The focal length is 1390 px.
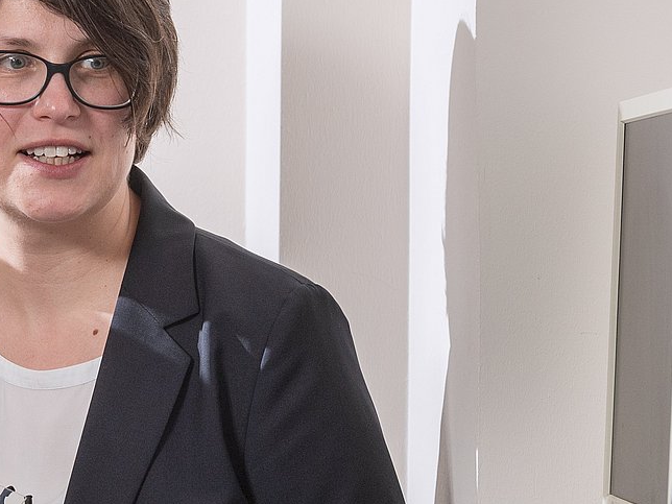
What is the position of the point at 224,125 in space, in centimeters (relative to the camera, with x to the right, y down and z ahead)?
(-18, -21, 226)

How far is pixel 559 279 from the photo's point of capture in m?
1.81

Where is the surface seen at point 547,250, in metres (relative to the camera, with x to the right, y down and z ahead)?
(0.26, 0.00, 1.81)

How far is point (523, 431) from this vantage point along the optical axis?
1.79 metres

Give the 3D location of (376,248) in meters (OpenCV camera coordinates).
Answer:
(0.06, 0.00, 2.11)

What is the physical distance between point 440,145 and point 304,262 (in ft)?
0.93

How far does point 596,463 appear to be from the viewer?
6.01ft

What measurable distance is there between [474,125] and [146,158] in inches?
25.1

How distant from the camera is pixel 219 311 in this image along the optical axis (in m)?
1.60

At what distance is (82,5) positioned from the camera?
1.60 meters

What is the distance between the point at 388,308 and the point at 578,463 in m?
0.42

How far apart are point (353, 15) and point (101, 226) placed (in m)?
0.62

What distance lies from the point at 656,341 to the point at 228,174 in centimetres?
92

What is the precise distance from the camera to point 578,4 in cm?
180

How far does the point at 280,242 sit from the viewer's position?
2068 mm

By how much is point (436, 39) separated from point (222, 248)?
0.50 m

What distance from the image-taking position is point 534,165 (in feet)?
5.88

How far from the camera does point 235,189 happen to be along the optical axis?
89.1 inches
